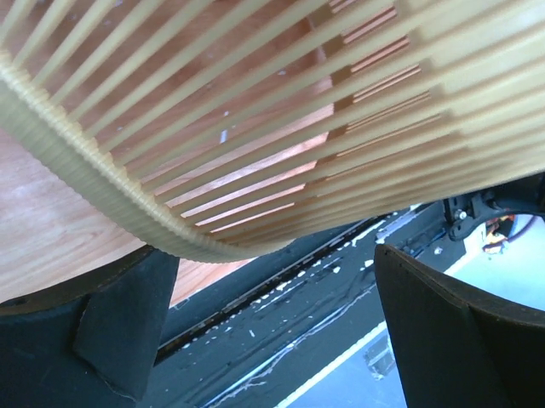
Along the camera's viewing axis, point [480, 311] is 74 mm out.
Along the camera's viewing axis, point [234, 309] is 296 mm out.
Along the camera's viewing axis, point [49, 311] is 67 mm out.
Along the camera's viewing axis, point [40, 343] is 64 mm out.
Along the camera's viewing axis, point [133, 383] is 105 mm out.
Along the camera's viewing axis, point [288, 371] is 330 mm out.
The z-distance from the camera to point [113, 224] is 233 mm.
